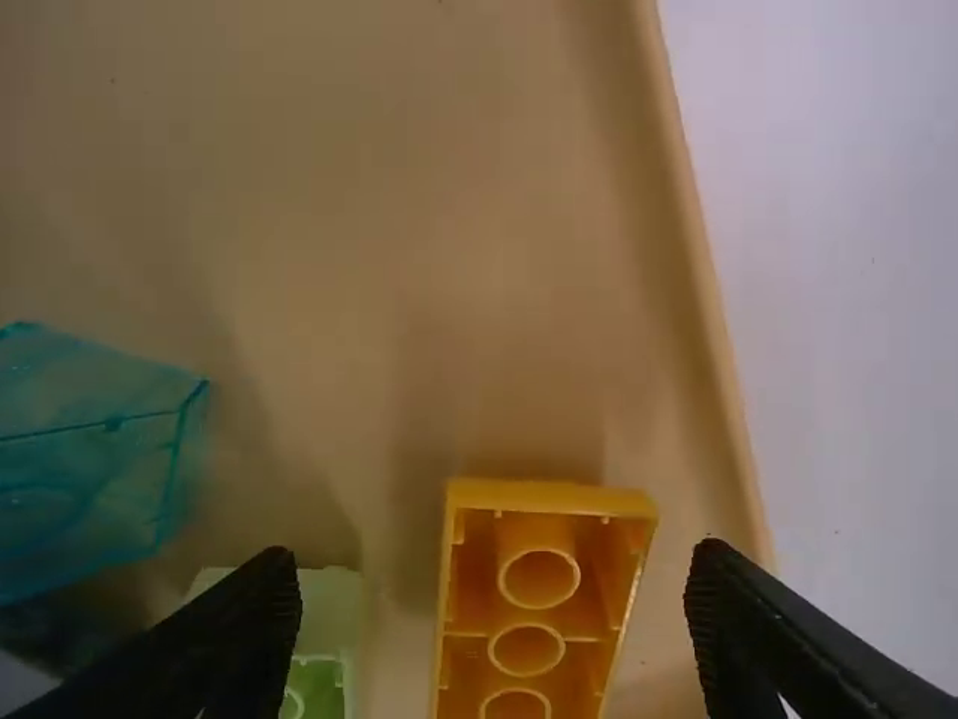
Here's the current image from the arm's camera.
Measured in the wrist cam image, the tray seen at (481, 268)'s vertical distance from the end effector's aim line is 4.5 cm up.
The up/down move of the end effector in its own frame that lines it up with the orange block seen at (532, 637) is 1.4 cm down.
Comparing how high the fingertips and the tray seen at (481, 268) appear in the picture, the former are lower.
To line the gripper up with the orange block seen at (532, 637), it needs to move 0.6 cm to the right.
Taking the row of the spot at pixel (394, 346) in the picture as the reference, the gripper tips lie below it.
